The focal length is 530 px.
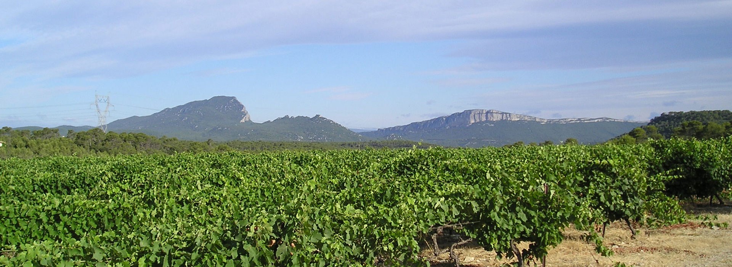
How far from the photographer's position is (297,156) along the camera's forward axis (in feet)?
60.7

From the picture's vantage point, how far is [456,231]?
6.50 meters

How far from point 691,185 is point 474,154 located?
17.4 feet

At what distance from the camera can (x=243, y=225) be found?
407 centimetres

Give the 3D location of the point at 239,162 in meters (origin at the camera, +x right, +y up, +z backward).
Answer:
(-4.05, -0.93, -17.11)

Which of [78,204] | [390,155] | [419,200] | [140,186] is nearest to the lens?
[419,200]

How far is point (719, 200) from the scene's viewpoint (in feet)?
45.0

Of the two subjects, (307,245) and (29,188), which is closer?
(307,245)

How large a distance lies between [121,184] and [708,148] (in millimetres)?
13248

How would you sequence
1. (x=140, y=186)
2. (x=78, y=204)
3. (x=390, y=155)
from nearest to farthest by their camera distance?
(x=78, y=204) → (x=140, y=186) → (x=390, y=155)

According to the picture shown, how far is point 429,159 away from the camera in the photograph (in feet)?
34.2

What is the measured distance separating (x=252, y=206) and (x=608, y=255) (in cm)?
436

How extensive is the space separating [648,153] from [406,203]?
9202mm

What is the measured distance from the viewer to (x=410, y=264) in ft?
18.0

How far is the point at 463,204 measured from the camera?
575cm

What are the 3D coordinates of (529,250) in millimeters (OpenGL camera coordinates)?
(1905, -1367, -6227)

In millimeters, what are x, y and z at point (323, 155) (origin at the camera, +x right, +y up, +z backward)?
(-1338, -708, -16953)

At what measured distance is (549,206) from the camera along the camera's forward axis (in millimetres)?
5949

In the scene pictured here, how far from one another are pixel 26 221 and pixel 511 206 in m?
6.67

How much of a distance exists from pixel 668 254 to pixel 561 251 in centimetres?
162

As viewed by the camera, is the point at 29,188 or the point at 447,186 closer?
the point at 447,186

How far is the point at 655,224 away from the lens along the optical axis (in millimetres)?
8922

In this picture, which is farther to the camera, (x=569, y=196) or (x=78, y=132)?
(x=78, y=132)
